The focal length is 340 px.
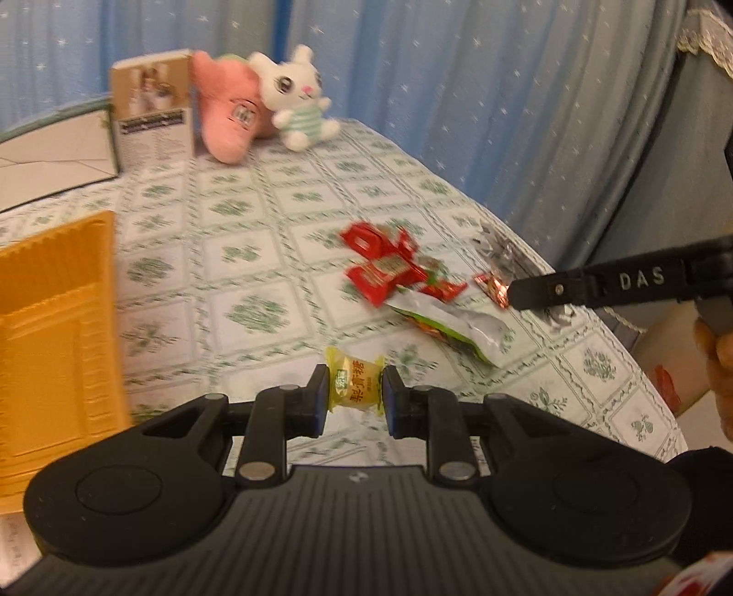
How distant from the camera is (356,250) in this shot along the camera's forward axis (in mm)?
376

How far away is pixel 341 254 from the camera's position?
14.57 inches

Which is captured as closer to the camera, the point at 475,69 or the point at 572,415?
the point at 572,415

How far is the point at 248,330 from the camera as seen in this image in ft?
0.918

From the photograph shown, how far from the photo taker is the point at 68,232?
243 mm

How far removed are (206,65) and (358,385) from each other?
0.547 meters

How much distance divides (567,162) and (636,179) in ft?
0.937

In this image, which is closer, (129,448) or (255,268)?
(129,448)

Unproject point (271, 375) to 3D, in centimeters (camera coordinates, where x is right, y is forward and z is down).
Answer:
(-6.6, 25.3, 6.6)

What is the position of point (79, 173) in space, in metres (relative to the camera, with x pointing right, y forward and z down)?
(-0.451, 0.395, -0.189)

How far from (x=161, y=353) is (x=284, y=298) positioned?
123 millimetres

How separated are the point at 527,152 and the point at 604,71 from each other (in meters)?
0.417

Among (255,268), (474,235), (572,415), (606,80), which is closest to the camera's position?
(572,415)

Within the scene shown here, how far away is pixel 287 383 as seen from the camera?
25.0 cm

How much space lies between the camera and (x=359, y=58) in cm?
67.5

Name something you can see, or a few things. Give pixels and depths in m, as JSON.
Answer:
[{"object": "pink plush carrot", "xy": [229, 120], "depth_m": 0.478}, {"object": "book", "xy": [153, 108], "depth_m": 0.415}, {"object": "white plush rabbit", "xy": [298, 98], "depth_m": 0.494}, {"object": "table", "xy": [283, 193], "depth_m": 0.440}, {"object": "silver-green pouch", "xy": [454, 328], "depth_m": 0.283}, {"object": "yellow wrapped candy", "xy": [354, 387], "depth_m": 0.141}]

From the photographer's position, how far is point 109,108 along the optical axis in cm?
36.5

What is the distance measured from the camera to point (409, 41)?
676mm
